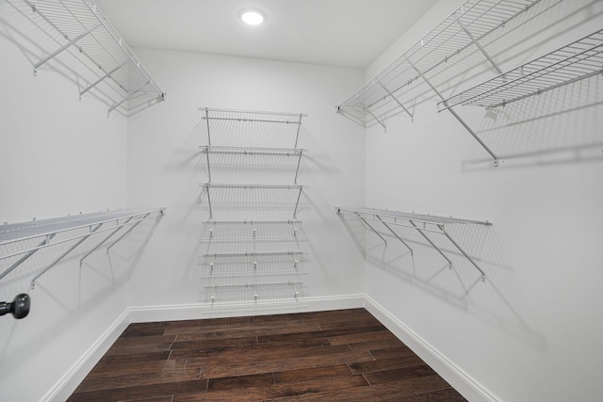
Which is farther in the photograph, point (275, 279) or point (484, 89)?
point (275, 279)

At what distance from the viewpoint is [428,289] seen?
197 centimetres

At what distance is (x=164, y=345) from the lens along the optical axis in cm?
212

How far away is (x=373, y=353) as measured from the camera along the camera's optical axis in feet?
6.74

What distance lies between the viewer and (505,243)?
4.58ft

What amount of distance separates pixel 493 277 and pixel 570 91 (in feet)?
2.88

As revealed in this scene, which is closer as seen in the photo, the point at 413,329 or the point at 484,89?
the point at 484,89

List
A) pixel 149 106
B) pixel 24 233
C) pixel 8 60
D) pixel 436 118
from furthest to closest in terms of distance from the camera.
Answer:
pixel 149 106
pixel 436 118
pixel 8 60
pixel 24 233

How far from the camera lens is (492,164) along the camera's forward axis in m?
1.48

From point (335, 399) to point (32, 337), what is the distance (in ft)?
4.98

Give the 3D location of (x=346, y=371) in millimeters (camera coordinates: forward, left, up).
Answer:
(1847, -285, -1084)

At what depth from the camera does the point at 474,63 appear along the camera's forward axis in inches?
62.4

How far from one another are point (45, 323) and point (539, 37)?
264cm

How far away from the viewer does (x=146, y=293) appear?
2.50 metres

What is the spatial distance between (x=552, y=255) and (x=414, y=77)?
4.76 feet

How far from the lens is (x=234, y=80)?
2623 millimetres

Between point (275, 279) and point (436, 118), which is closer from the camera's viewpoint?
point (436, 118)

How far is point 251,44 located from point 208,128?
78 centimetres

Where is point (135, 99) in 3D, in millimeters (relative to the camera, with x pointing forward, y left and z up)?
(2467, 1412, 864)

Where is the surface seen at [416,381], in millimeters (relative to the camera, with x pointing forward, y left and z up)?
(1744, -693, -1086)

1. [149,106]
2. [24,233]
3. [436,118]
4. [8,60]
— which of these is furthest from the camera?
[149,106]

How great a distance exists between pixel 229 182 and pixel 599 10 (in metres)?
2.40

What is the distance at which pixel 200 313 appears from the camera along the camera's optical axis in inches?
101
